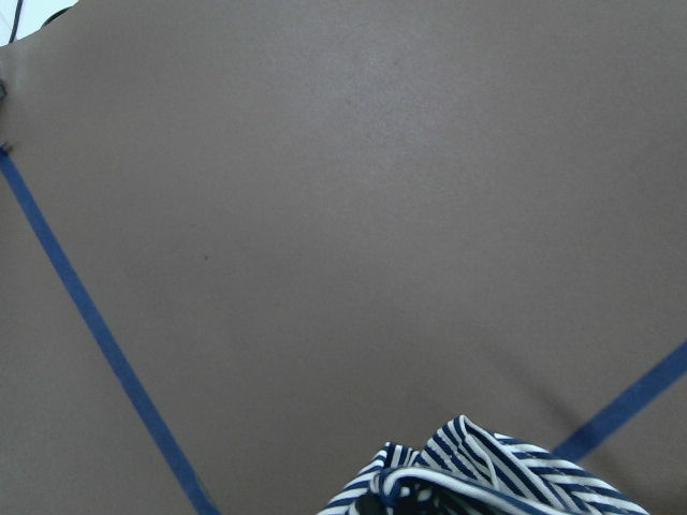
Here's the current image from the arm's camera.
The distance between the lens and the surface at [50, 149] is 313mm.
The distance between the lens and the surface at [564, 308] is 227mm.
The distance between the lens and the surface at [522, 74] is 256mm.
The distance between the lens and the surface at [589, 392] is 217mm.
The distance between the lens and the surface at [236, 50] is 298mm.
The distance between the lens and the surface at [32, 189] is 310mm.
